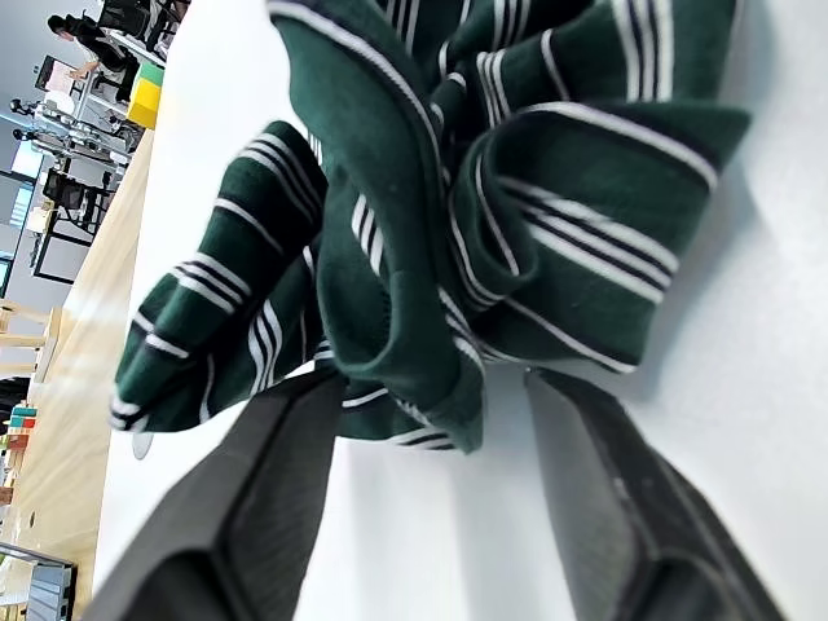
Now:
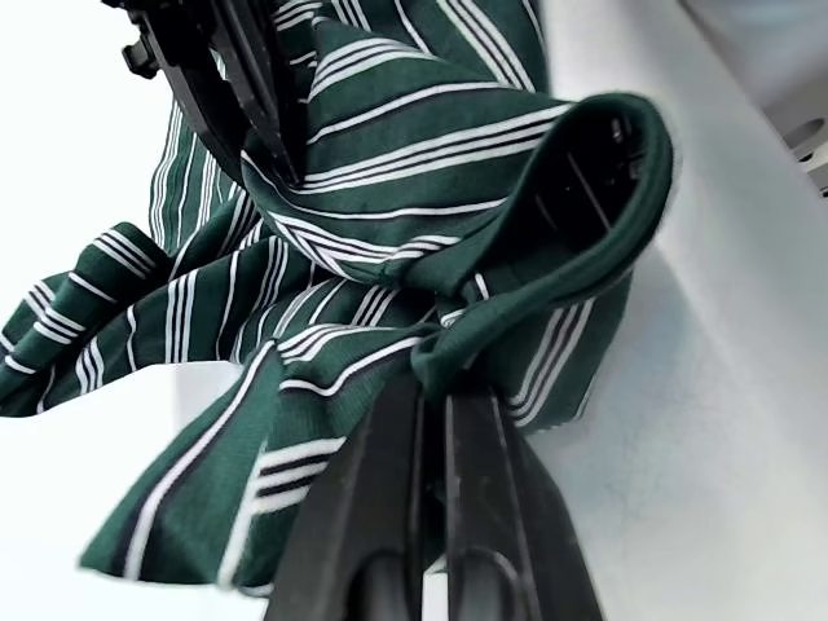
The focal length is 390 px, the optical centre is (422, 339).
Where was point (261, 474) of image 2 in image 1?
moved
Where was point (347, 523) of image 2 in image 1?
on the gripper
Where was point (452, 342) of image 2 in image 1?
moved
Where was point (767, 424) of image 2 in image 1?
out of view
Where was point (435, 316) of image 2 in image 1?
moved
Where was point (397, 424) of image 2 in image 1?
on the gripper
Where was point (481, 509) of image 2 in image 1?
on the gripper
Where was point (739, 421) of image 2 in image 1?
out of view
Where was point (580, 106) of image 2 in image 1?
moved
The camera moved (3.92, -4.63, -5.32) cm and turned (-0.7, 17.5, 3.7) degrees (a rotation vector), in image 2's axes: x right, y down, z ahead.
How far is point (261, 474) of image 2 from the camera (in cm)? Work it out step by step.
Same point in image 1: it moved, so can't triangulate
Depth by eye ≈ 7.7 cm
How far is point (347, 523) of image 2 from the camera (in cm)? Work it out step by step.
Same point in image 1: it moves with the camera, so can't triangulate
Depth by eye ≈ 5.7 cm
